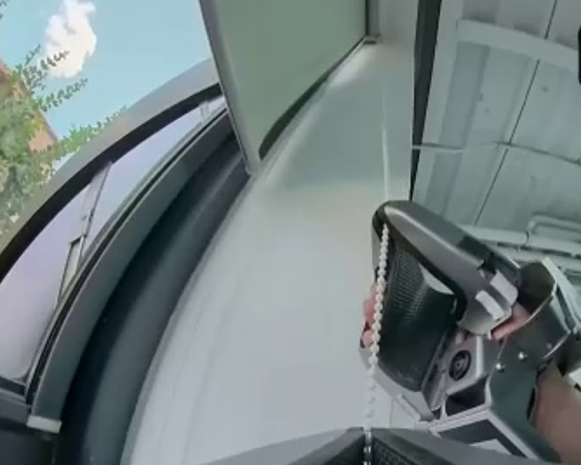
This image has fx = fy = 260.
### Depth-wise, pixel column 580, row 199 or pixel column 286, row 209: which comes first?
Pixel column 286, row 209

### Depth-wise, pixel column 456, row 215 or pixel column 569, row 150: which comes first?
Pixel column 569, row 150

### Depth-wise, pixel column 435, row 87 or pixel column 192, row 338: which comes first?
Pixel column 192, row 338

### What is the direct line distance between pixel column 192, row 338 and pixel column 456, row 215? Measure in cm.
205.7 cm

